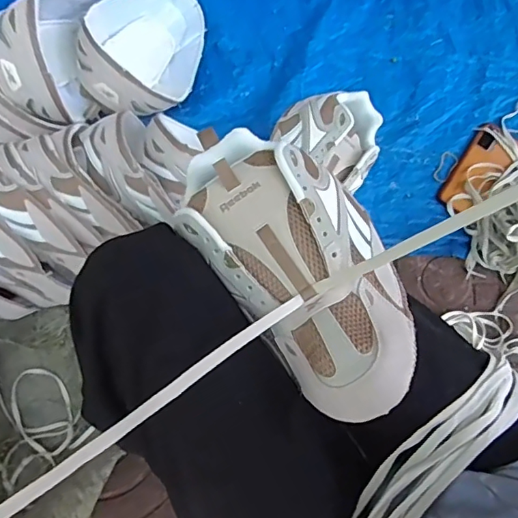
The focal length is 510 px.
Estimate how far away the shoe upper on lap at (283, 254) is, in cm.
38.4
